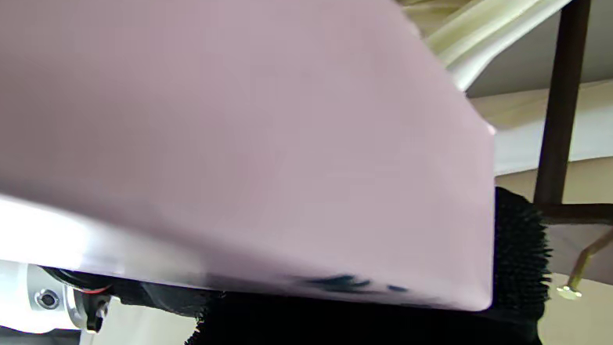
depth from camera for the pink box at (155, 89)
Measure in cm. It's about 5.0 centimetres away.
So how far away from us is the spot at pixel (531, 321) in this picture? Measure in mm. The depth is 101 millimetres.
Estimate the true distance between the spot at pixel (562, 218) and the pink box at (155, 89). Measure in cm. approx 25.5 centimetres
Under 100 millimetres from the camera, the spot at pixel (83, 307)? no
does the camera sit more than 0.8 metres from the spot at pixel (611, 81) no
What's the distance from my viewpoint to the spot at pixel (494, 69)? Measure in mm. Roughly 490 millimetres.
